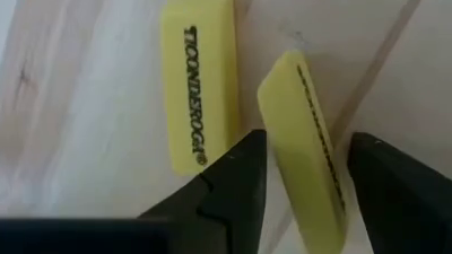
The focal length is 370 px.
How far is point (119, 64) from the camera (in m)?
0.124
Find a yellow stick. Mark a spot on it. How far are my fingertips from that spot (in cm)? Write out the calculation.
Where the fingertips would meet: pixel (312, 145), depth ~ 10.9 cm
Yellow stick: pixel (303, 143), depth ~ 9.4 cm
Ahead = object depth - fingertip depth = 9.4 - 10.9 = -1.5 cm
Right of the fingertips ~ -0.4 cm
Down from the fingertips ~ -0.3 cm
Straight-line distance = sqrt(ahead**2 + right**2 + down**2) = sqrt((-1.5)**2 + (-0.4)**2 + (-0.3)**2) = 1.6 cm
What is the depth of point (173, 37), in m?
0.103
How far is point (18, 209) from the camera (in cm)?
14.8
